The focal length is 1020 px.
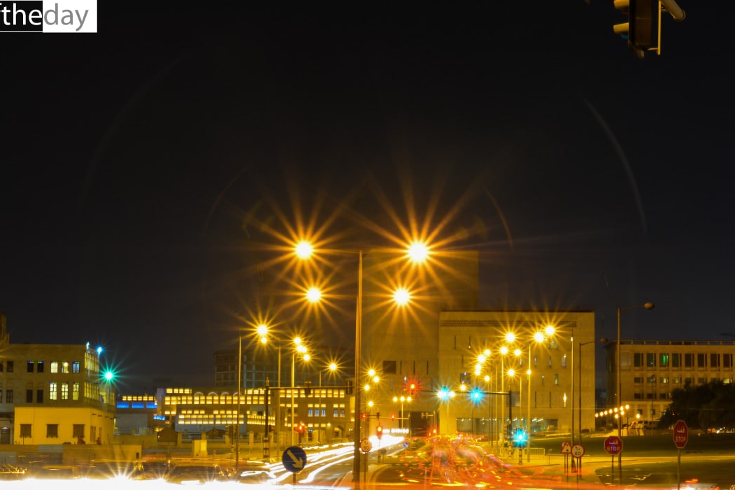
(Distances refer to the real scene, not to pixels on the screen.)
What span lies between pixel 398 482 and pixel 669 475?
1337 centimetres

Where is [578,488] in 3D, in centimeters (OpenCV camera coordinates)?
(934, 1080, 4487)

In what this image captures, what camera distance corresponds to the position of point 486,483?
5141 cm

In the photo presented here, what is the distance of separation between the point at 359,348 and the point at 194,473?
11.7 meters

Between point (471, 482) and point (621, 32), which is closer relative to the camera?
point (621, 32)

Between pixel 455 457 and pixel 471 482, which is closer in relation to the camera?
pixel 471 482

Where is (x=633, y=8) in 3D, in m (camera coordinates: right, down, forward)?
(3.02, -2.68, 11.74)

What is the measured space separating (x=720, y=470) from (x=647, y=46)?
50.3m

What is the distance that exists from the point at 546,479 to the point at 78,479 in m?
25.6

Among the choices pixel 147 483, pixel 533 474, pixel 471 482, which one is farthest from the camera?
pixel 533 474

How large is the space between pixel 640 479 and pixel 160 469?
23.9 metres

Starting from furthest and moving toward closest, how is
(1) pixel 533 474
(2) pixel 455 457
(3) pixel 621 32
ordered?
(2) pixel 455 457
(1) pixel 533 474
(3) pixel 621 32

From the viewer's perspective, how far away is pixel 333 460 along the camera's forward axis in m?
76.8

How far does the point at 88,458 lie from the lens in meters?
75.0

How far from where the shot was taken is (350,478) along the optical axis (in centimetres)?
5619

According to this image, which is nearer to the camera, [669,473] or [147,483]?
[147,483]

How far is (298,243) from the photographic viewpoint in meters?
33.9

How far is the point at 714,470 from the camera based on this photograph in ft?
187

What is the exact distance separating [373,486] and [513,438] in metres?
36.1

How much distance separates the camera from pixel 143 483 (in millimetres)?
41026

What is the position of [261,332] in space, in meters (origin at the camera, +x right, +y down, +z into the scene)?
(-5.06, 4.19, 48.60)

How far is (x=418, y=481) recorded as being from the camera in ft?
168

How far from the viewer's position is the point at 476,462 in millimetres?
68694
